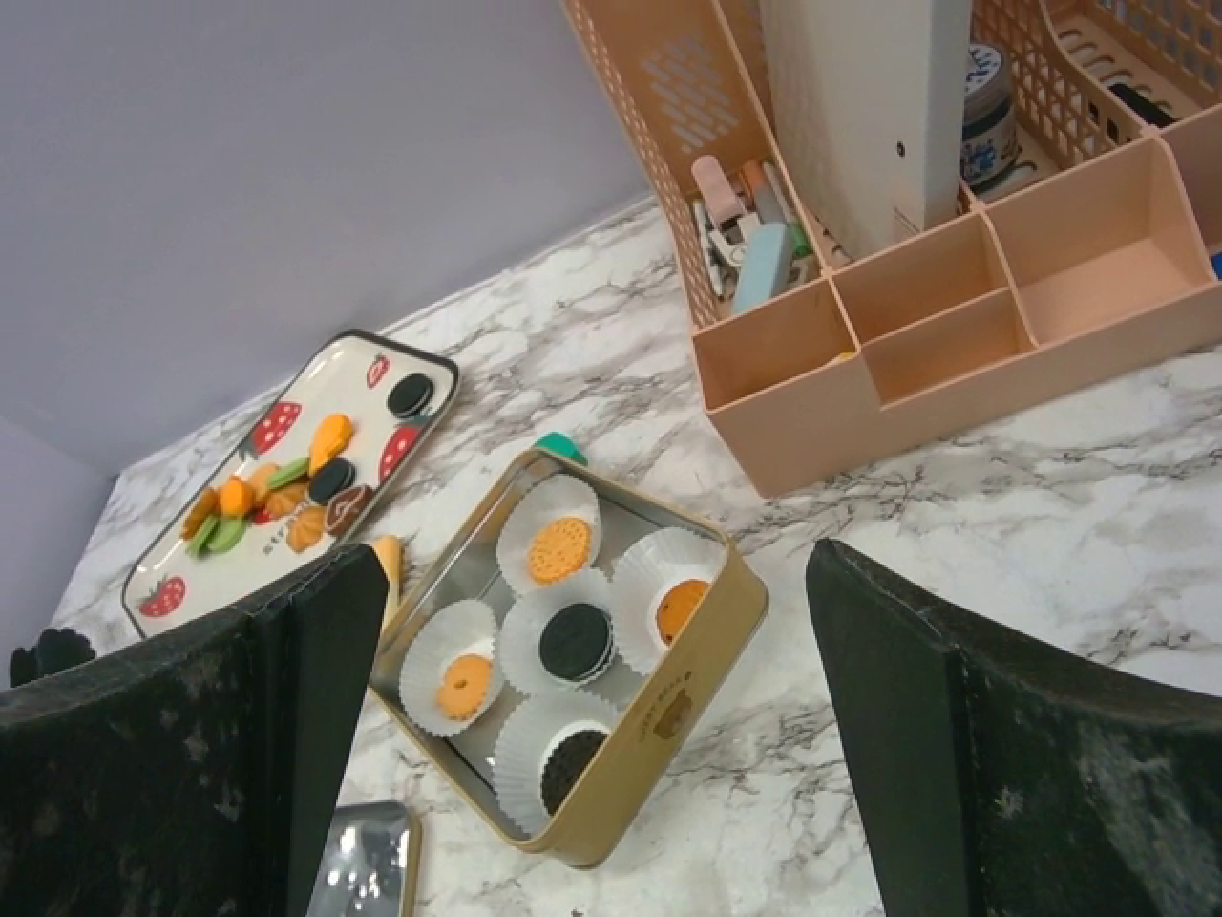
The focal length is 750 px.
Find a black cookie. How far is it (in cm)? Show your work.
Position in the image: (575, 644)
Endpoints: (574, 604), (574, 681)
Apparent span = 681 - 604 = 77 px
Actual span ≈ 4.5 cm
Distance = focal length · actual span / apparent span = 750 · 4.5 / 77 = 43.8 cm
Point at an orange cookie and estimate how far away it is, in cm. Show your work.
Position in the image: (558, 553)
Endpoints: (528, 566), (591, 531)
Apparent span = √((591 - 528)² + (566 - 531)²) = 72 px
Actual span ≈ 4.8 cm
Distance = focal length · actual span / apparent span = 750 · 4.8 / 72 = 50.0 cm
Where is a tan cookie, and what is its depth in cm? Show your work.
Position in the image: (673, 600)
Endpoints: (659, 632), (696, 579)
Apparent span = √((696 - 659)² + (632 - 579)²) = 65 px
Actual span ≈ 3.7 cm
Distance = focal length · actual span / apparent span = 750 · 3.7 / 65 = 42.7 cm
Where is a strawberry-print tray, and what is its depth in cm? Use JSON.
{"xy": [172, 587], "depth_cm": 71.3}
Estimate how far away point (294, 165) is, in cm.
66.7
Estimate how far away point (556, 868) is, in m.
0.385
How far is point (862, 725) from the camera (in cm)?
11.6
